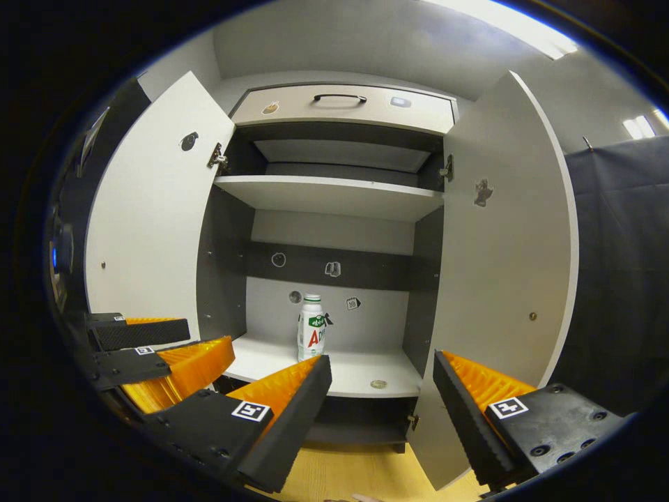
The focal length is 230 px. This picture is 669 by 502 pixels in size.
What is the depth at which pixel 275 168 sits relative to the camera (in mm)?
660

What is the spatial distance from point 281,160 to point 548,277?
71.4cm

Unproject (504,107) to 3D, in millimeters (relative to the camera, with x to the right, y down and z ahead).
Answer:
(196, -213, 155)

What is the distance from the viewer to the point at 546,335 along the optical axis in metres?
0.103

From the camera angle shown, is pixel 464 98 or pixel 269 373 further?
pixel 464 98

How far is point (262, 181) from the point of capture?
1.314 ft

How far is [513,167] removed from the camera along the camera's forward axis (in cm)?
16.6

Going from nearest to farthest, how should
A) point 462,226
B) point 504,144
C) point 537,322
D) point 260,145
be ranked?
point 537,322 < point 504,144 < point 462,226 < point 260,145

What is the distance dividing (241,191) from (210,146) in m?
0.152

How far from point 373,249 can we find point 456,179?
33.8cm

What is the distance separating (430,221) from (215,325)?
58.3 cm

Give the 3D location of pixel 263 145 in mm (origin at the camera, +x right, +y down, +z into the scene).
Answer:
(-210, -326, 530)

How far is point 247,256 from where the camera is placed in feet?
2.048

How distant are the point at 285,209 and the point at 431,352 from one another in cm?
54.4

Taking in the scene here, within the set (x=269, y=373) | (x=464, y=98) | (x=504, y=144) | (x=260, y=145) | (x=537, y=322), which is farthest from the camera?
(x=464, y=98)

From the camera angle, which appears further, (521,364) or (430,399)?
(430,399)

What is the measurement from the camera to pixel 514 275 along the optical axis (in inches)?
6.45

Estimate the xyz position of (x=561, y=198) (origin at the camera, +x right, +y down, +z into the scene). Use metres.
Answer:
(0.178, -0.053, 0.102)

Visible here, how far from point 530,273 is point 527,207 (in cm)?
7.4

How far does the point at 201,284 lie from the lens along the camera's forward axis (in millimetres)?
396

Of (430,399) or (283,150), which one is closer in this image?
(430,399)

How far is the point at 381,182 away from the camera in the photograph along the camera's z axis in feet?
2.082

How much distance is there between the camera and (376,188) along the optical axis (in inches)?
15.26
